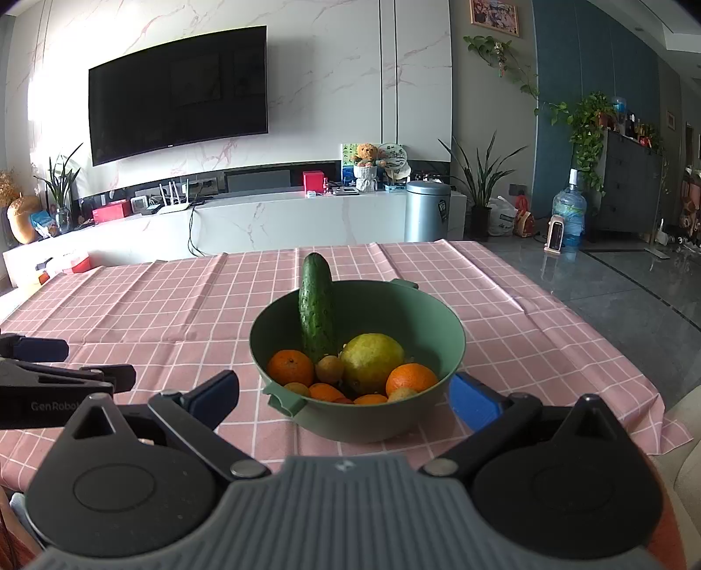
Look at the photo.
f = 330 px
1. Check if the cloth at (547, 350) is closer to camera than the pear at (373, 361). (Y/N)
N
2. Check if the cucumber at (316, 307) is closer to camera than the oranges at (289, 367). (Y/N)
N
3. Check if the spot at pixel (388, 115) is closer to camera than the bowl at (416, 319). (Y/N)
N
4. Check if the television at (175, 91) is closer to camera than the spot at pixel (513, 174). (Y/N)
Y
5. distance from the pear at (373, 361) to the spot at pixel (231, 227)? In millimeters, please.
1678 millimeters
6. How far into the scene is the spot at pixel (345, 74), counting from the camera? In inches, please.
65.8 inches
